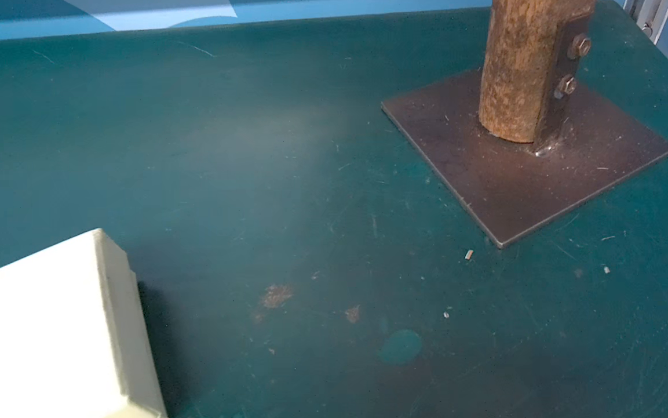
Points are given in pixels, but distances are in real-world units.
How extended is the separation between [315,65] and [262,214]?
6.54 inches

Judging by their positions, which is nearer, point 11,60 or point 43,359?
point 43,359

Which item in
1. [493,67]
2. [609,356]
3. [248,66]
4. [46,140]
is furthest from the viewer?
[248,66]

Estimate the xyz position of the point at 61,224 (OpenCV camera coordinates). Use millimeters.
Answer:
(-155, 11, 272)

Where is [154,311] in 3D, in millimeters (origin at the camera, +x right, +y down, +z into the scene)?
(-86, 49, 216)

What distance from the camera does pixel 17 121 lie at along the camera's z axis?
0.358 metres

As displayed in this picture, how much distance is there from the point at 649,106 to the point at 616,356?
0.207 meters

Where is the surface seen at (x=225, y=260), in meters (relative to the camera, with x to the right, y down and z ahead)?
(-0.056, 0.027, 0.231)

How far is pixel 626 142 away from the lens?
0.237 metres

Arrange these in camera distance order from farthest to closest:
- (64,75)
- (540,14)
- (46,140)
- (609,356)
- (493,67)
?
1. (64,75)
2. (46,140)
3. (493,67)
4. (540,14)
5. (609,356)

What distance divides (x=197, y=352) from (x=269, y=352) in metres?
0.034

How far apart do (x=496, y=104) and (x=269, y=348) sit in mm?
189

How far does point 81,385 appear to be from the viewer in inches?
6.03

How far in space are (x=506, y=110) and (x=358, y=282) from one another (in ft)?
0.454

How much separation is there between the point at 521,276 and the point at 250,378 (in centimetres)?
14.0

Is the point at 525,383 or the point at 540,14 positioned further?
the point at 540,14

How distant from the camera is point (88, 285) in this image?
0.184 meters

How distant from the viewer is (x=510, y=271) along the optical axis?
7.53 inches

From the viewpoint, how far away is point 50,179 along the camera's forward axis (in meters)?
0.303

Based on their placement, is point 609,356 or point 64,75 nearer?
point 609,356

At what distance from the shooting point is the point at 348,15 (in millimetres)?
420

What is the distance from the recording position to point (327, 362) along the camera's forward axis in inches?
7.05

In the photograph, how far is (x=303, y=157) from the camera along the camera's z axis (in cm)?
28.1
